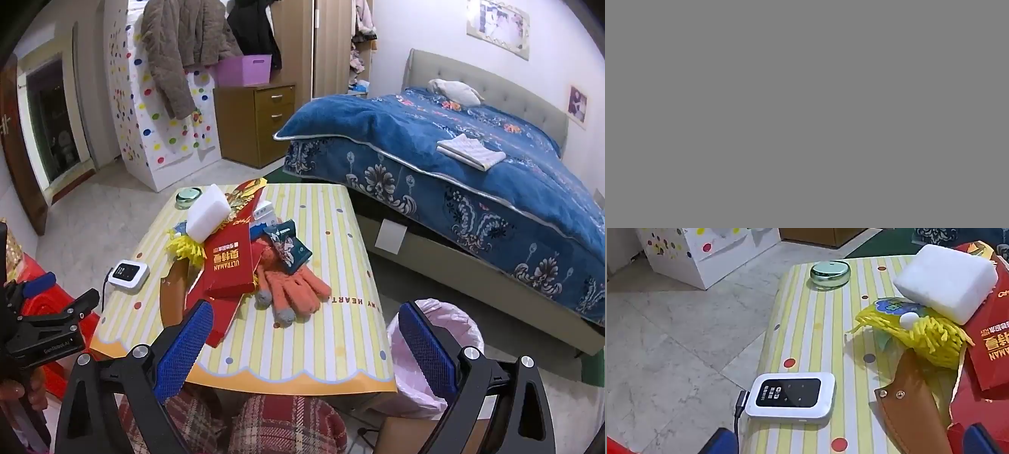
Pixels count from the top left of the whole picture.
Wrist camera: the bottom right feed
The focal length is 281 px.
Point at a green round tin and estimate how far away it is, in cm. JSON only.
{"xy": [830, 272], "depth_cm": 44.7}
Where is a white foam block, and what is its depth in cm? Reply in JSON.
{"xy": [946, 281], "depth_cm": 25.9}
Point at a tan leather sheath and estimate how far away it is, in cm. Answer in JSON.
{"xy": [914, 424], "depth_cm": 25.3}
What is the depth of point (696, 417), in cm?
81.3
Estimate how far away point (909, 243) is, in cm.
146.3
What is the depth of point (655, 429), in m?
0.779
